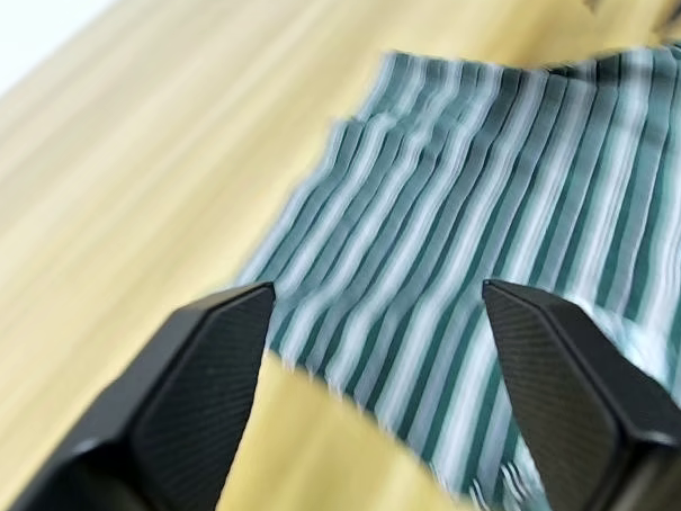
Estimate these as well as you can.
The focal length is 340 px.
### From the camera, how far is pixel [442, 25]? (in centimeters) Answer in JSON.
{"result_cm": 34}

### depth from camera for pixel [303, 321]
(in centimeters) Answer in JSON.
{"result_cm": 22}

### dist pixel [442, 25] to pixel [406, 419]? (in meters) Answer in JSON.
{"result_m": 0.36}

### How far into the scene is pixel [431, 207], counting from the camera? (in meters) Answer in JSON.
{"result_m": 0.24}

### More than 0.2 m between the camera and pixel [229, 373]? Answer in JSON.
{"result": false}

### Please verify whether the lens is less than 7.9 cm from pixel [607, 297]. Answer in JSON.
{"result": false}

